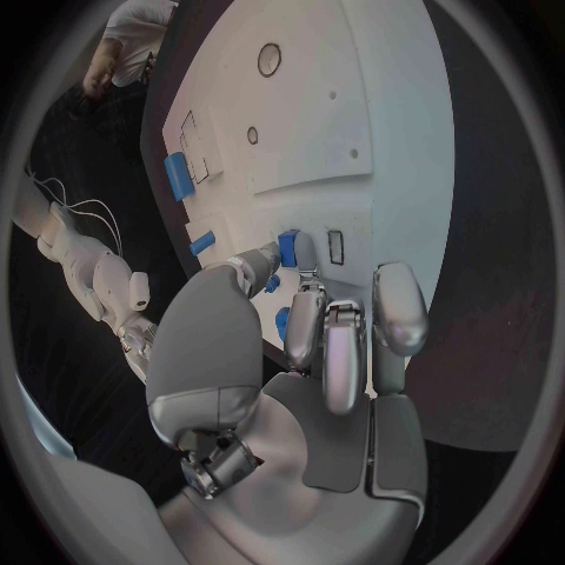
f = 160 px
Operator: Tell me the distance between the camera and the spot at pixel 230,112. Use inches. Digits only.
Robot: 4.5
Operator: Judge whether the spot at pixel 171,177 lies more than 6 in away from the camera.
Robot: Yes
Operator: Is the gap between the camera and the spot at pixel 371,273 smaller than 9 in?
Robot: Yes
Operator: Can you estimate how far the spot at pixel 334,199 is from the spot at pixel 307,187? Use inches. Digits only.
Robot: 0.9
